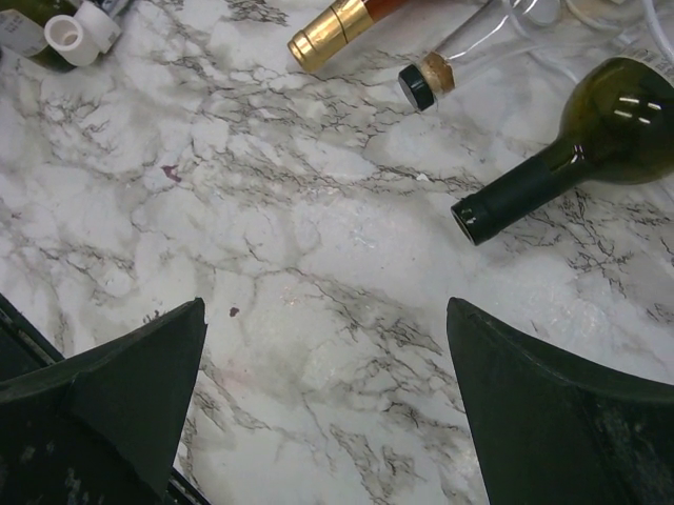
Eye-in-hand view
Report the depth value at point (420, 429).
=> Looks like 29.1 cm.
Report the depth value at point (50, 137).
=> Looks like 44.0 cm.
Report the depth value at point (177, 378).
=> Looks like 12.3 cm.
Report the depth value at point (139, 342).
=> Looks like 10.3 cm.
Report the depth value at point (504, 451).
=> Looks like 9.6 cm.
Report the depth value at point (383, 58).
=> Looks like 33.4 cm.
